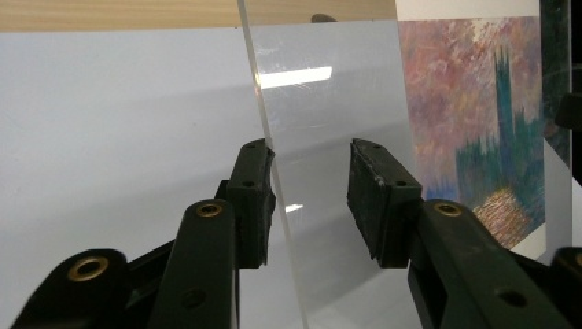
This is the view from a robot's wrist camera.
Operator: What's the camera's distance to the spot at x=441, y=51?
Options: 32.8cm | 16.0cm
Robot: 16.0cm
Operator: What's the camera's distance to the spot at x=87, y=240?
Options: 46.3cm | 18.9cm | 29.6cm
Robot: 18.9cm
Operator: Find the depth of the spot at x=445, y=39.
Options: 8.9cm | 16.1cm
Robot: 16.1cm
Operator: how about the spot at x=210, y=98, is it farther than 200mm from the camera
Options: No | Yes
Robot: Yes
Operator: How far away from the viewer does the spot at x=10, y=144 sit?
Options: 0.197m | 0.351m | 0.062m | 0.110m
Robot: 0.197m
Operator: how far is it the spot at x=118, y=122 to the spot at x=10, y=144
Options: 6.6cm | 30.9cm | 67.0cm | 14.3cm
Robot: 6.6cm
